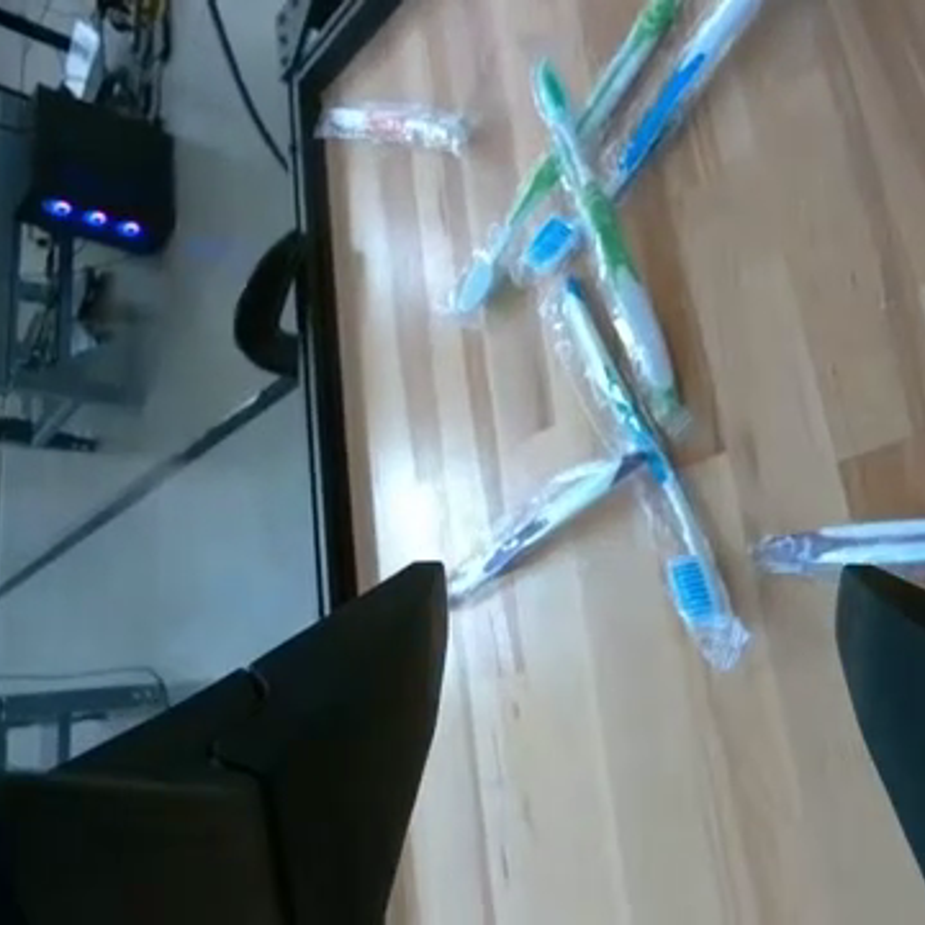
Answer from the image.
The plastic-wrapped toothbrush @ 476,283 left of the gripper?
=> yes
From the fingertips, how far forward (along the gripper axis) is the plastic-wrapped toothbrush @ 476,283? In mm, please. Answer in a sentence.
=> In the pointing direction, the distance still to close between the jaws and the plastic-wrapped toothbrush @ 476,283 is 347 millimeters.
